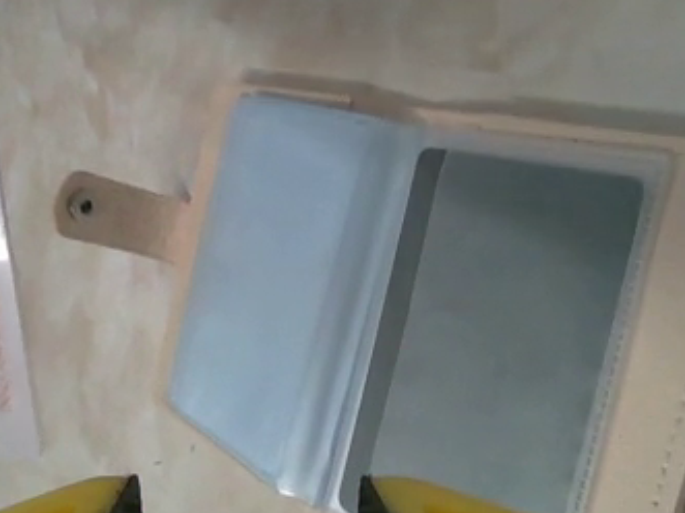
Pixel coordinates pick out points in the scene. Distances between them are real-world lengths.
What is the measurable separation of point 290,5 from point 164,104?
0.068m

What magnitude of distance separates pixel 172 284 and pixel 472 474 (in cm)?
12.6

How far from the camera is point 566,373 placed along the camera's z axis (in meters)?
0.163

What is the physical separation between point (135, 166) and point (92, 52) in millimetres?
71

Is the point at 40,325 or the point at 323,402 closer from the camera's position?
the point at 323,402

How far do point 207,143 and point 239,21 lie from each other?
0.135 ft

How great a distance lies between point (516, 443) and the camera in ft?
0.555

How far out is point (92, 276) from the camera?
0.306 meters

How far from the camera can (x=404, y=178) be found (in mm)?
192

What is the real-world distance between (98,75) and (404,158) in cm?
18.1

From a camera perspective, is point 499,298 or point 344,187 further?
point 344,187

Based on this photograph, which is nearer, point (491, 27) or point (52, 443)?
point (491, 27)

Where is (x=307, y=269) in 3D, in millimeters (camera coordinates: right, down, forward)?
(-9, 3, 212)

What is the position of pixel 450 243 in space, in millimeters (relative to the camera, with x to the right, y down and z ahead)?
(23, -3, 180)

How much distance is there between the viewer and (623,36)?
16.8cm

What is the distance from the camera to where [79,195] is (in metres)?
0.257

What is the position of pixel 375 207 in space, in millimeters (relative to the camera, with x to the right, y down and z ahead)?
(8, -12, 197)

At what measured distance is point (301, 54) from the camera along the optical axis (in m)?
0.236

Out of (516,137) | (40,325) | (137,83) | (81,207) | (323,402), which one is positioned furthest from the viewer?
(40,325)

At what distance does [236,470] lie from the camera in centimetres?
23.4

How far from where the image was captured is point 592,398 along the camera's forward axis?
16.0 centimetres

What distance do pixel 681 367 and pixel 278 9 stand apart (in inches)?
6.13

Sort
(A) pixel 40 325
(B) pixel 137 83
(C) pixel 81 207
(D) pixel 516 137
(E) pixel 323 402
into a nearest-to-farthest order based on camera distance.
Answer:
1. (D) pixel 516 137
2. (E) pixel 323 402
3. (C) pixel 81 207
4. (B) pixel 137 83
5. (A) pixel 40 325
